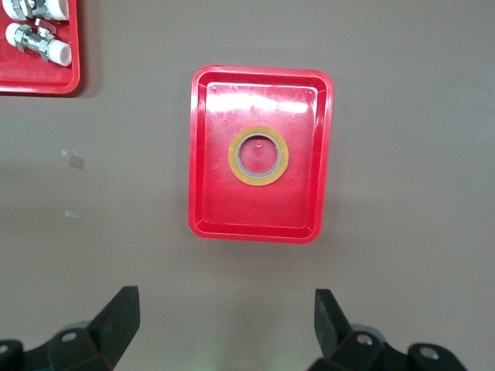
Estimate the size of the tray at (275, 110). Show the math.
Actual size ≈ 33.1 cm
Edge pixels: (254, 240), (263, 68)
Size in the image = sqrt((263 - 254)^2 + (240 - 68)^2) = 172 px
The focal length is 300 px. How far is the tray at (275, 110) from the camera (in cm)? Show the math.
Distance from the camera = focal length * actual size / size in the image = 300 * 33.1 / 172 = 57.7 cm
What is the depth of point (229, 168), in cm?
60.7
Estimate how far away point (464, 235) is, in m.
0.612
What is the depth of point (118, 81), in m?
0.587
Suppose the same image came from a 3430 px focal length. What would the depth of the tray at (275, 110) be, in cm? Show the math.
Distance from the camera = focal length * actual size / size in the image = 3430 * 33.1 / 172 = 660.1 cm
